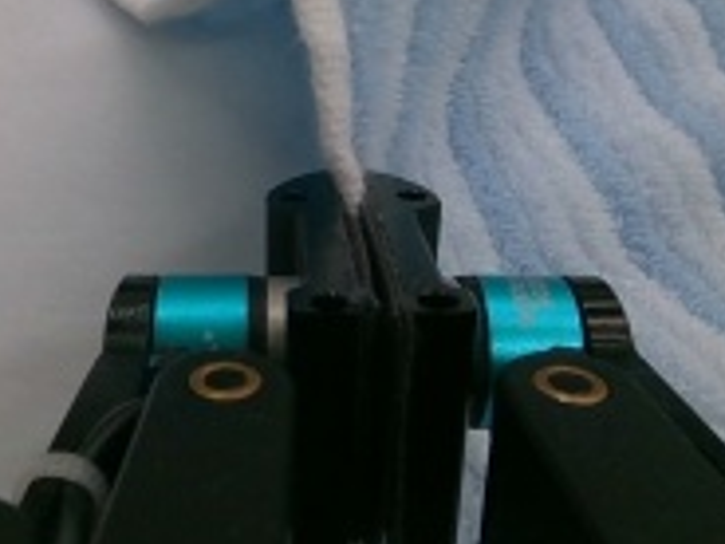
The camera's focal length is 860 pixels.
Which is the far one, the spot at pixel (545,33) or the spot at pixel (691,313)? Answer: The spot at pixel (545,33).
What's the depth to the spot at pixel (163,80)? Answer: 12.7 cm.
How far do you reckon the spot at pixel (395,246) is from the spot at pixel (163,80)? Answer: 5.9 cm.
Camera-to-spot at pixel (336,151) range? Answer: 9.9 cm.
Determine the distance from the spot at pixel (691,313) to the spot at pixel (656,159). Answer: 2.5 cm.
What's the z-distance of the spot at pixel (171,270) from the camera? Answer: 11.2 cm.
